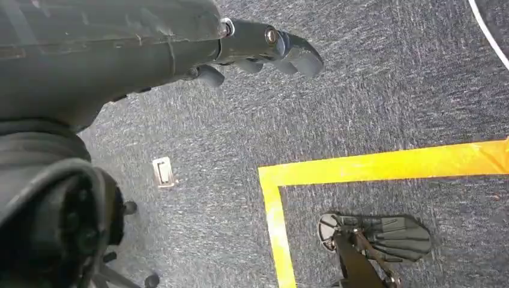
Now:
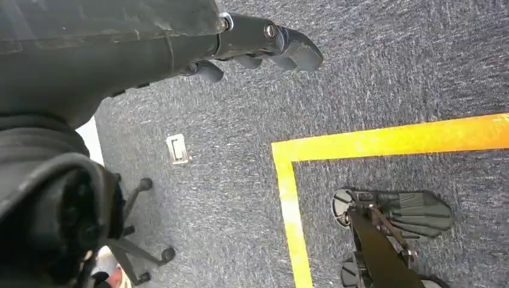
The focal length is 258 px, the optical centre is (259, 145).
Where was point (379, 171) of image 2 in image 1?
[362, 196]
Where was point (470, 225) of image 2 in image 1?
[448, 248]
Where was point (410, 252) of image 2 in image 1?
[393, 279]
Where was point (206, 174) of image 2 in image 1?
[193, 198]
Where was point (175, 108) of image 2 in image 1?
[162, 131]
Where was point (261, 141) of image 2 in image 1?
[248, 166]
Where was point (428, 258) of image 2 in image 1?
[412, 281]
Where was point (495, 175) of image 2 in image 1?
[467, 200]
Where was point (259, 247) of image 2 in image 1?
[247, 272]
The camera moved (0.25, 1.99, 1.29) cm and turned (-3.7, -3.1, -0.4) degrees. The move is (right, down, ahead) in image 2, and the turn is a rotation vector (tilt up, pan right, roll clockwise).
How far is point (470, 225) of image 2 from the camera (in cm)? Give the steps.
In image 1: (448, 248)
Lens distortion: small
With the camera's turn undone = (448, 248) rotated by (3.7, 3.1, 0.4) degrees = (465, 234)
Disparity in y = 234 − 225 = 9 px, too small to triangulate
Depth by eye ≈ 41.8 cm
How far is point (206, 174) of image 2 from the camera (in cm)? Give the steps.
In image 1: (193, 198)
Lens distortion: small
With the camera's turn undone = (193, 198) rotated by (3.7, 3.1, 0.4) degrees = (208, 180)
Disparity in y = 180 − 174 = 6 px, too small to triangulate
Depth by eye ≈ 78.3 cm
